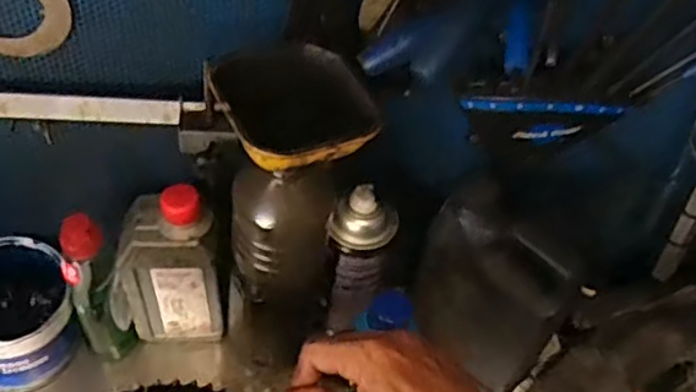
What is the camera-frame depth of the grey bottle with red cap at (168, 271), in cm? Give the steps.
Edge pixels: (172, 184), (185, 341)
Real size parallel to the image plane ≈ 13.5 cm
Size in pixels = √((185 − 172)² + (341 − 184)²) = 158 px
Focal length ≈ 720 px
Distance from the camera = focal length × real size ÷ size in pixels = 720 × 13.5 ÷ 158 = 61.5 cm
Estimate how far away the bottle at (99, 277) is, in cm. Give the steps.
Edge pixels: (74, 212), (116, 359)
Real size parallel to the image plane ≈ 13.1 cm
Size in pixels = √((116 − 74)² + (359 − 212)²) = 153 px
Distance from the camera = focal length × real size ÷ size in pixels = 720 × 13.1 ÷ 153 = 61.6 cm
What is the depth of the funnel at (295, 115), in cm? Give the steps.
Edge pixels: (218, 106), (377, 106)
Real size parallel to the image plane ≈ 10.1 cm
Size in pixels = 377 − 218 = 159 px
Distance from the camera = focal length × real size ÷ size in pixels = 720 × 10.1 ÷ 159 = 45.7 cm
